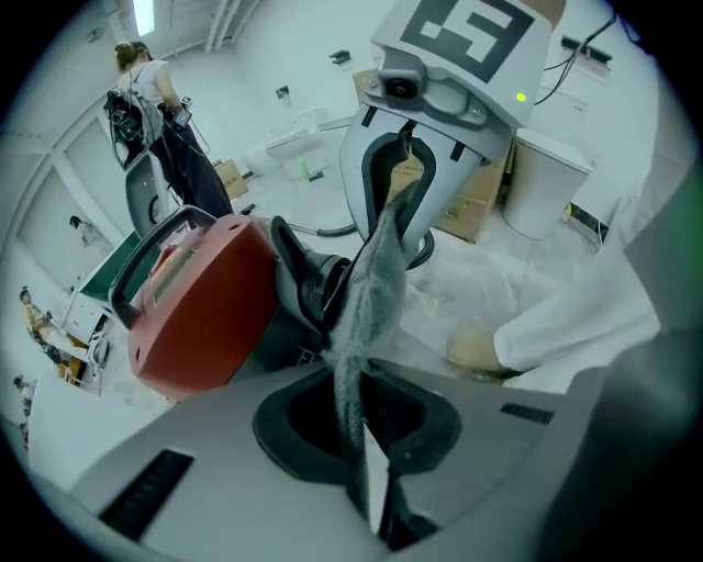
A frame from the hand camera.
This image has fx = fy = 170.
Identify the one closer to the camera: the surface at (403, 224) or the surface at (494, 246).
surface at (403, 224)
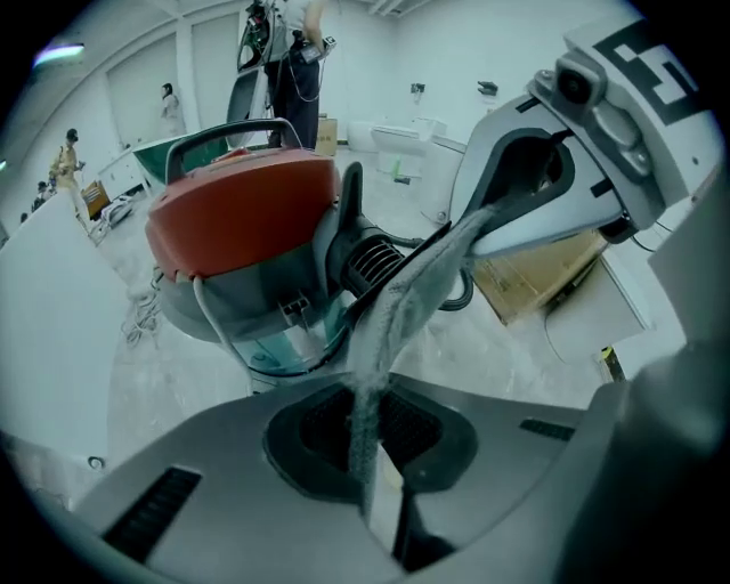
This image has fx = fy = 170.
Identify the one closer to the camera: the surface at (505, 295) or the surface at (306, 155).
surface at (306, 155)
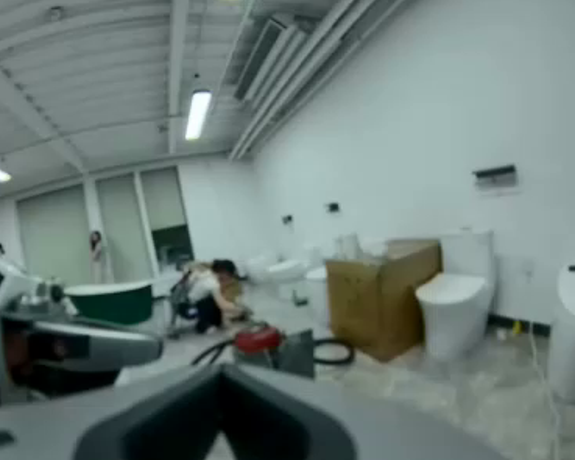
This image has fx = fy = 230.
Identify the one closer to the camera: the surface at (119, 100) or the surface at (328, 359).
surface at (328, 359)
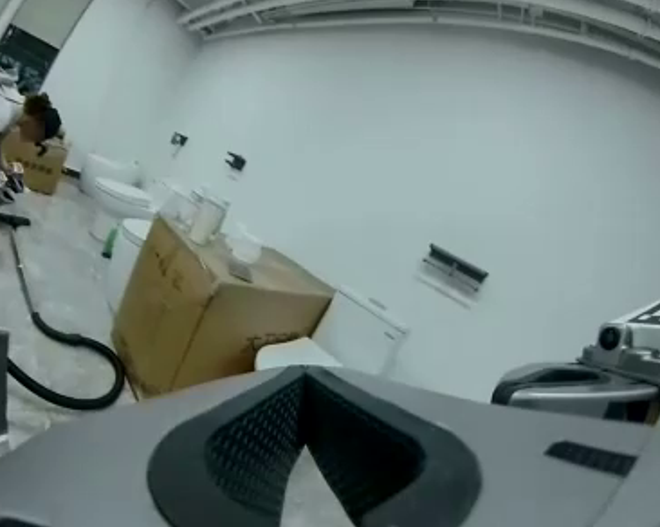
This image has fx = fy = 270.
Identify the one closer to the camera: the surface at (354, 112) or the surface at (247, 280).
surface at (247, 280)
